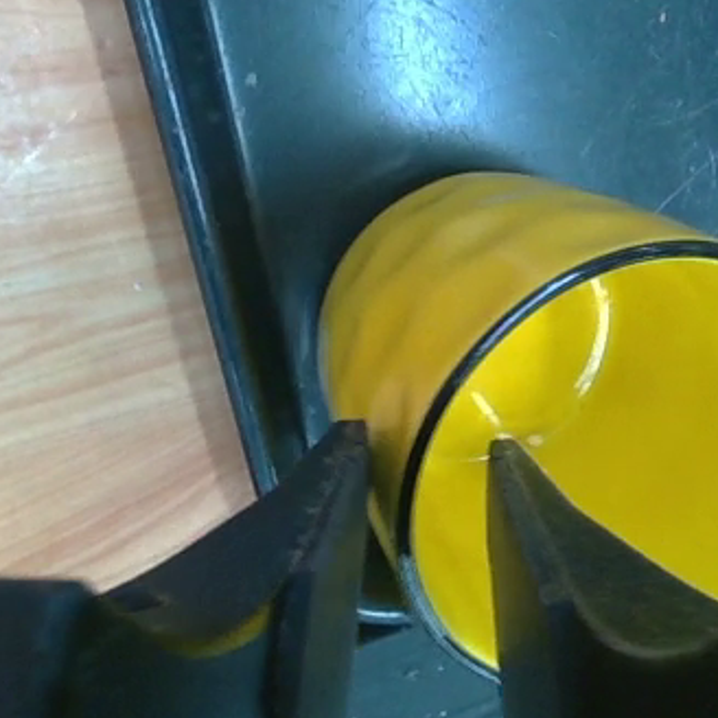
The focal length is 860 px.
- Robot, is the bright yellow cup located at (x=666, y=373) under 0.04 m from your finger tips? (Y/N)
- N
